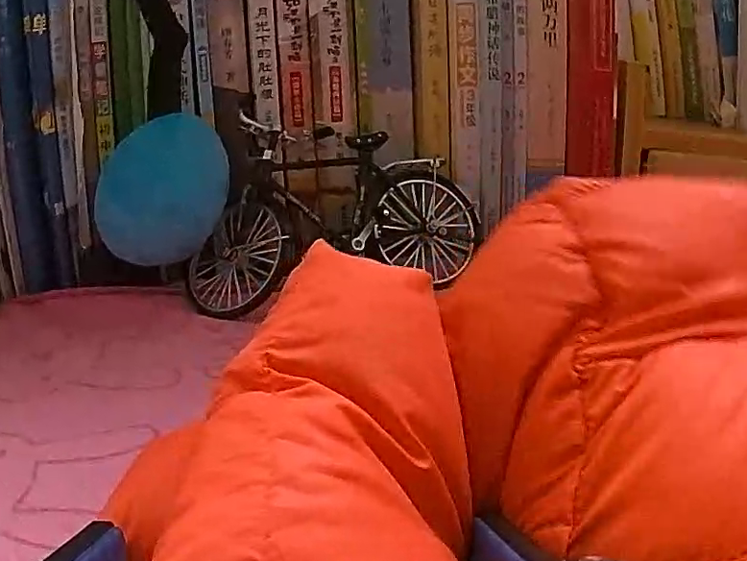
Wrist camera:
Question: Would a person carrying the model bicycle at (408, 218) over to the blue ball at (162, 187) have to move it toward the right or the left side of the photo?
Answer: left

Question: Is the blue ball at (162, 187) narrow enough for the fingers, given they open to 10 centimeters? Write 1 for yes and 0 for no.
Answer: 1

